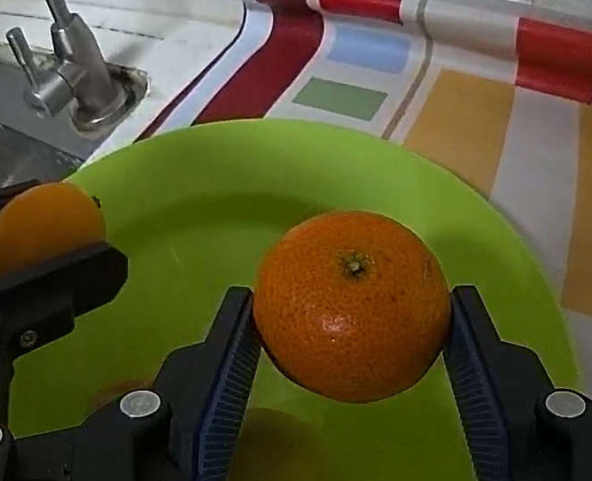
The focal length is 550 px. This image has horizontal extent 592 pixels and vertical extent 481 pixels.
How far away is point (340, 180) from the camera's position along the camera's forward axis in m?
0.200

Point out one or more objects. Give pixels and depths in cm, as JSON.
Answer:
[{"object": "tap", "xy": [59, 67], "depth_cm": 26.4}]

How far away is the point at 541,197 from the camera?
0.654 ft

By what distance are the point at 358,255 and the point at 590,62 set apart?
0.167m

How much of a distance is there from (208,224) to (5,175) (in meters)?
0.163

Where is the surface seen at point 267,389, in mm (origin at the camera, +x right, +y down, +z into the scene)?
(-10, 48, 170)

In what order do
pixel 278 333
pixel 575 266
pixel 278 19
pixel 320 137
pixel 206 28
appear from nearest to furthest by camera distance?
pixel 278 333 → pixel 575 266 → pixel 320 137 → pixel 278 19 → pixel 206 28

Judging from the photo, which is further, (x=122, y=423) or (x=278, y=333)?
(x=278, y=333)

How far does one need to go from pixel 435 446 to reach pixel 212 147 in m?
0.141

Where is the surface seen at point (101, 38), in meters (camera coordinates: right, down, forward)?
(-0.131, -0.127, 0.325)

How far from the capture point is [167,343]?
7.31 inches

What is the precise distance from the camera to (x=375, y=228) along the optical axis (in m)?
0.108

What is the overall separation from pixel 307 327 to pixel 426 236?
0.296ft

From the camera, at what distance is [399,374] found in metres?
0.102

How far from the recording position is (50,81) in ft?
0.851

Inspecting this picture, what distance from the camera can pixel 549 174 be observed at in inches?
8.06

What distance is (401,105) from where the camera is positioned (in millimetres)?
241

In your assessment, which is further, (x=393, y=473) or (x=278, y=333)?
(x=393, y=473)
